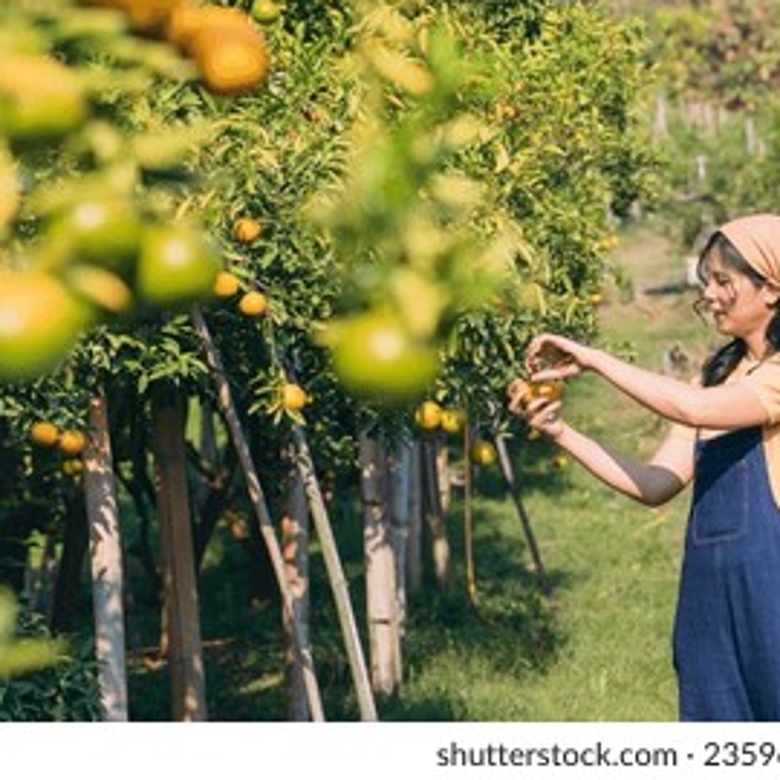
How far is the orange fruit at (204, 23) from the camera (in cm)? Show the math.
Edge pixels: (166, 35), (255, 23)
Actual size: about 7.2 cm
Size in pixels = sqrt((255 - 166)^2 + (35 - 23)^2) = 90 px
Focal length: about 3410 px
Distance = focal length * actual size / size in pixels = 3410 * 7.2 / 90 = 272.8 cm
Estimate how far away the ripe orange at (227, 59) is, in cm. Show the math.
Edge pixels: (193, 61), (270, 61)
Actual size: about 6.1 cm
Size in pixels = 270 - 193 = 77 px
Distance = focal length * actual size / size in pixels = 3410 * 6.1 / 77 = 270.1 cm
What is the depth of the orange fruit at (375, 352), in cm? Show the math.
Edge pixels: (329, 360), (442, 360)
Actual size: about 7.4 cm
Size in pixels = 442 - 329 = 113 px
Distance = focal length * actual size / size in pixels = 3410 * 7.4 / 113 = 223.3 cm
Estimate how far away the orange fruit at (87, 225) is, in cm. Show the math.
Edge pixels: (43, 229), (143, 229)
Actual size: about 6.9 cm
Size in pixels = 143 - 43 = 100 px
Distance = focal length * actual size / size in pixels = 3410 * 6.9 / 100 = 235.3 cm
